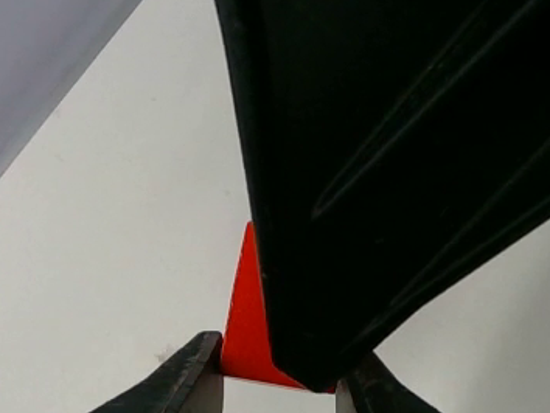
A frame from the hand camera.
[INFO] estimated 3D distance, the surface at (281,124) to the surface at (205,199): 16.5 inches
[INFO] depth of the surface at (182,249): 19.5 inches
[INFO] closer one (the surface at (162,14), the surface at (205,199)): the surface at (205,199)
[INFO] how much farther the surface at (3,256) is than the surface at (281,124): 17.7 inches
[INFO] the surface at (121,111) camera range: 22.8 inches
[INFO] depth to the surface at (376,6): 3.4 inches
[INFO] Distance (the surface at (121,111), the surface at (3,256)): 6.6 inches
